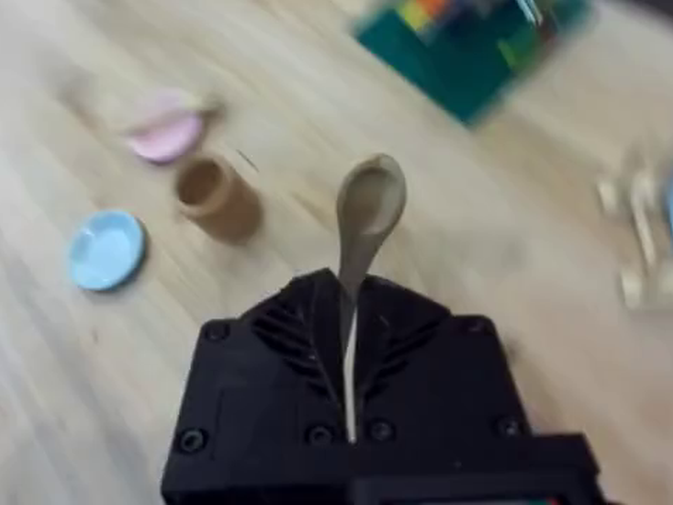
<question>How wide is the brown cylindrical cup from the gripper's point of view?</question>
<answer>5.4 centimeters</answer>
<question>Length of the brown cylindrical cup (longest side)?</question>
<answer>8.2 centimeters</answer>
<question>depth of the brown cylindrical cup</question>
<answer>41.8 centimeters</answer>
